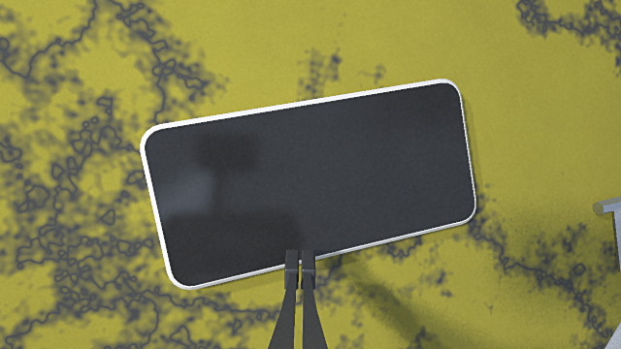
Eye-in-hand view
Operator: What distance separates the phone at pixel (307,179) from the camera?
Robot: Roughly 6.4 inches from the viewpoint.
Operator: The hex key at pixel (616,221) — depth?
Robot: Approximately 8.0 inches.
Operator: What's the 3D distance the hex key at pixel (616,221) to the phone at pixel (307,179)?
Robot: Around 6.6 inches, point to point.
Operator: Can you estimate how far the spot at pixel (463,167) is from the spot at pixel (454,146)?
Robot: 0.4 inches or so.
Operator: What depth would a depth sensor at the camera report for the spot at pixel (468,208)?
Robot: It's roughly 7.1 inches from the lens.
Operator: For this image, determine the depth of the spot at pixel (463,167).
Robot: 7.0 inches or so.
